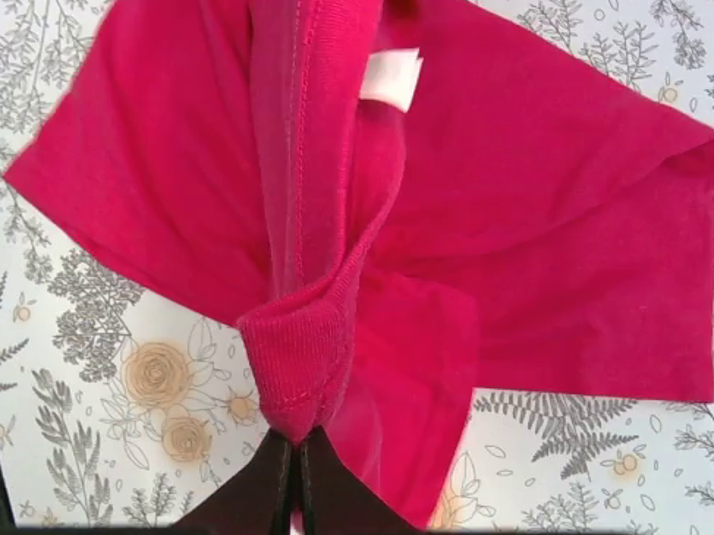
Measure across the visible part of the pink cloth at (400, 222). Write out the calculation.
Real size ≈ 41.8 cm
Endpoints: (100, 32), (678, 399)
Apparent size = √((678 − 100)² + (399 − 32)²) = 685 px
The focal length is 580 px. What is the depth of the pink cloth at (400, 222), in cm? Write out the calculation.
Distance = focal length × real size ÷ apparent size = 580 × 41.8 ÷ 685 = 35.4 cm
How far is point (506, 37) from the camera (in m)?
0.33
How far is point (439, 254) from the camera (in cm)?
32.6
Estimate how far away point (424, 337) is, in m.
0.33
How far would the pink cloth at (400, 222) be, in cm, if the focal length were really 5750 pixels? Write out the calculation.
Distance = focal length × real size ÷ apparent size = 5750 × 41.8 ÷ 685 = 350.9 cm
